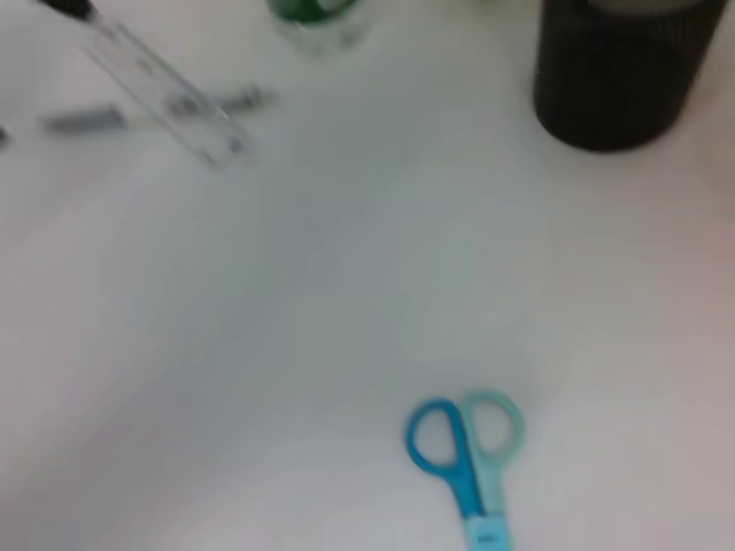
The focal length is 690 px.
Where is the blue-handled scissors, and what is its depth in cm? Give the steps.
Location: (473, 475)
Edge pixels: (465, 397), (465, 526)
Size in pixels = 526 − 397 = 129 px
Actual size ≈ 5.6 cm
Distance = focal length × actual size ÷ size in pixels = 690 × 5.6 ÷ 129 = 30.0 cm
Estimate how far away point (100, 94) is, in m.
0.443
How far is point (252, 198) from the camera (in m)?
0.392
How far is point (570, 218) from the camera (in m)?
0.355
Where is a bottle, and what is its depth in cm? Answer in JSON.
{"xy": [618, 60], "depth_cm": 30.0}
